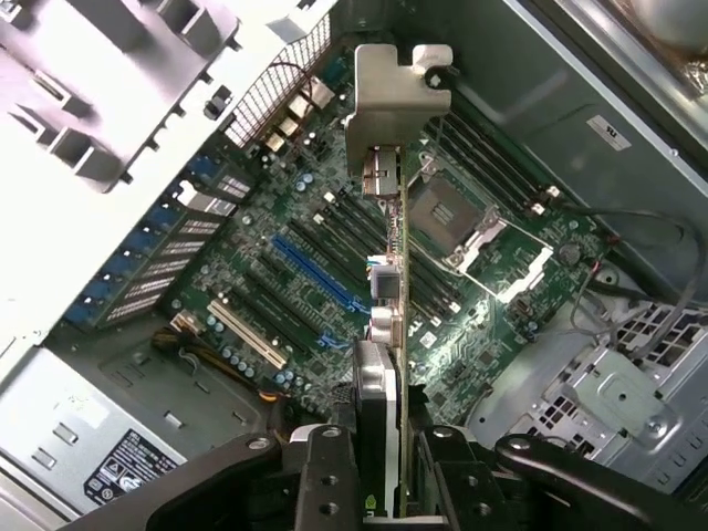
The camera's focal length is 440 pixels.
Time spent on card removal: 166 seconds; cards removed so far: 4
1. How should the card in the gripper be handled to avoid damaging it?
Hold it by its edges or metal bracket, and avoid touching the contacts or squeezing the components.
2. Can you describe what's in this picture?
A black gripper is holding an upright expansion card with a metal bracket above the open inside of a desktop computer.
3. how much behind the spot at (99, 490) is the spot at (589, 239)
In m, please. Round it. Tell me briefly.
I'd say 0.14 meters.
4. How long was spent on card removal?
Card removal took 166 seconds.
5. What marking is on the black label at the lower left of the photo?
It has white printed text and warning symbols, including a triangle.
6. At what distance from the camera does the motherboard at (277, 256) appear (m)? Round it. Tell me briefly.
It's about 0.39 meters away.
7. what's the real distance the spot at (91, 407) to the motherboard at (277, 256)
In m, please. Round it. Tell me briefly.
About 0.19 meters apart.
